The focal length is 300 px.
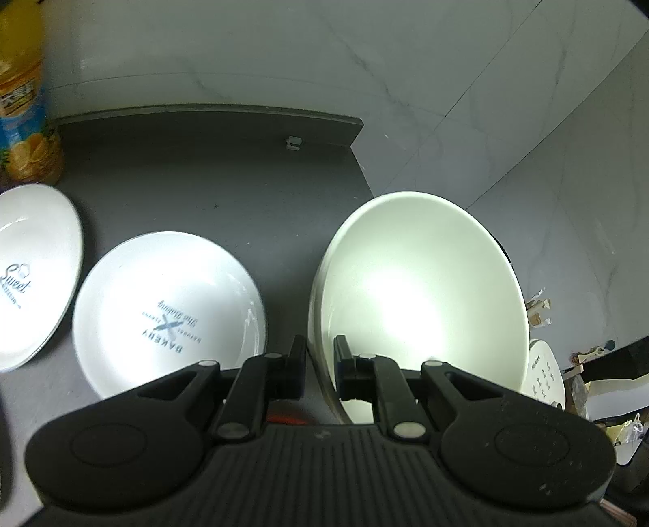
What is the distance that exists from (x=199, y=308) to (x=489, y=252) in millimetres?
245

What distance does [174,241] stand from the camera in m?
0.26

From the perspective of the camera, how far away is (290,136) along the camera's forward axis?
405mm

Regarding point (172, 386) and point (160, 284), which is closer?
point (172, 386)

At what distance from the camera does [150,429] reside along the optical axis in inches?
2.12

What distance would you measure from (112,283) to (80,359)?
0.252ft

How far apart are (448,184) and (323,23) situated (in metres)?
0.55

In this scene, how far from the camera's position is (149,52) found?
0.23m

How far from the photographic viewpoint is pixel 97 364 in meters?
0.19

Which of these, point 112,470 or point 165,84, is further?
point 165,84

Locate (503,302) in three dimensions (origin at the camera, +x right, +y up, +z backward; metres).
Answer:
(0.122, -0.020, -0.175)

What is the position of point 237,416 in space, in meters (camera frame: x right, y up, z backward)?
(-0.020, -0.035, -0.065)

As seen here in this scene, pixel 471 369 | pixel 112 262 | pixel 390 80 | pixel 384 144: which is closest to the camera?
pixel 471 369

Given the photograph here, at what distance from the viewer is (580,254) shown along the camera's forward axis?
54.6cm

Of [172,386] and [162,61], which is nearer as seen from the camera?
[172,386]

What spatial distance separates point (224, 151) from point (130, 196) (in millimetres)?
140

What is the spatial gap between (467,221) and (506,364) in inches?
3.82

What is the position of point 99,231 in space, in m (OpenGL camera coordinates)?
(-0.240, 0.045, -0.258)

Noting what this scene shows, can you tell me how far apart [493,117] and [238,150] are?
0.50 m

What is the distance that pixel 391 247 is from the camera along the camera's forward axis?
0.630ft

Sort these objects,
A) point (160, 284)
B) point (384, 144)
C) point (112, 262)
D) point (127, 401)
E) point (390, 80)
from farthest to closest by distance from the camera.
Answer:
point (384, 144) > point (390, 80) > point (160, 284) > point (112, 262) > point (127, 401)

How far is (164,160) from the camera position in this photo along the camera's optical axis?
1.069 feet

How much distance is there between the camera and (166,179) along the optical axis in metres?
0.32
